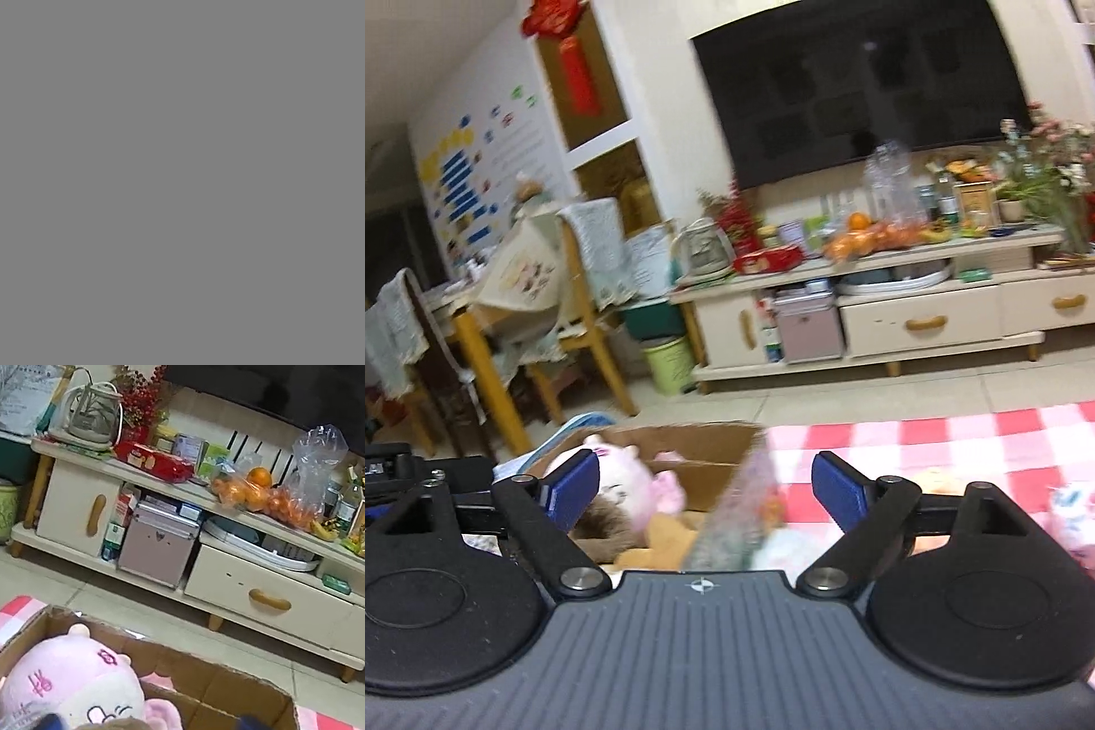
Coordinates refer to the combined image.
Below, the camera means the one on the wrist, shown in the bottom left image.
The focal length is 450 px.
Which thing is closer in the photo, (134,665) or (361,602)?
(134,665)

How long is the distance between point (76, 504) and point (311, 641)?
841 mm

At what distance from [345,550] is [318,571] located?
111 mm

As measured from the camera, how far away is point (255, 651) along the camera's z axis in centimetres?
137.6

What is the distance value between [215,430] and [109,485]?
1.409 ft

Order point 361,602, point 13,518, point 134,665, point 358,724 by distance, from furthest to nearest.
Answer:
point 13,518, point 361,602, point 358,724, point 134,665

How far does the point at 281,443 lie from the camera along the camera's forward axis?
1470 millimetres

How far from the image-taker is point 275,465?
1.496 meters

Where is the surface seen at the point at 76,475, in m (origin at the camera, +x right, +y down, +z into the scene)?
(-0.312, -0.221, 1.308)

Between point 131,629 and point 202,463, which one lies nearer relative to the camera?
point 131,629

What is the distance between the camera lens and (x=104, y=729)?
209mm

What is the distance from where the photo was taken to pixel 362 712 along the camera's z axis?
1.248 meters

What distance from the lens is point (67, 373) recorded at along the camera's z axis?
4.737 ft

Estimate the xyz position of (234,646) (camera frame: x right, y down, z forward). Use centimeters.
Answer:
(16.1, 30.1, 135.3)

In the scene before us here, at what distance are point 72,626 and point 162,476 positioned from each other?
100.1 centimetres

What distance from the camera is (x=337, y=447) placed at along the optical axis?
1248 mm

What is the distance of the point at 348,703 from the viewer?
4.165 feet
